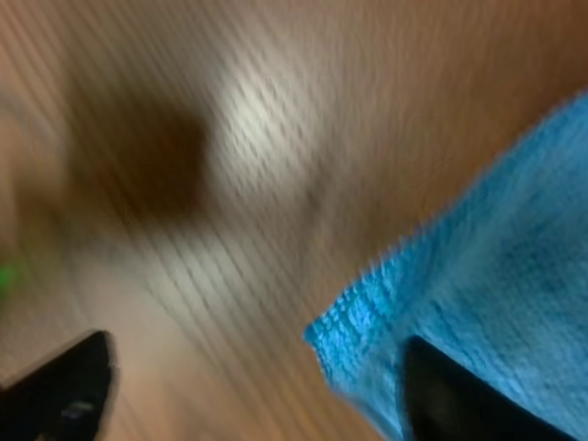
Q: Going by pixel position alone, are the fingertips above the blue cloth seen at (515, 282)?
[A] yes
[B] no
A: [B] no
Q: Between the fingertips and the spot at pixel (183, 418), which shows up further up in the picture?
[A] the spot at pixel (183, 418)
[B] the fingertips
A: [B] the fingertips
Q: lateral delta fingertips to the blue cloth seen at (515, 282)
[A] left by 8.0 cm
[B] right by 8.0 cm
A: [B] right by 8.0 cm
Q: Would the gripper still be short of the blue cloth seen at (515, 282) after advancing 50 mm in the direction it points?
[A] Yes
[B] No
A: [B] No
